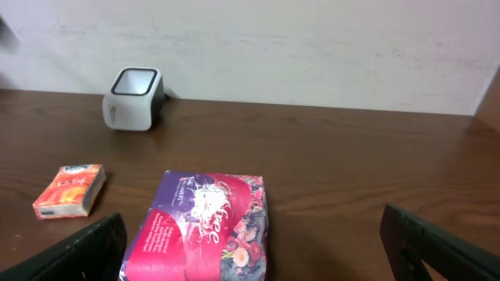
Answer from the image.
To get the orange box near (65, 201) out of the picture by the longest sideways route, do I slide it right or left?
A) left
B) right
B) right

If the gripper closed right now aiming at the pink tissue pack, on which side of the pink tissue pack, from the camera's view, would the gripper close, right or left?
A) left
B) right
B) right

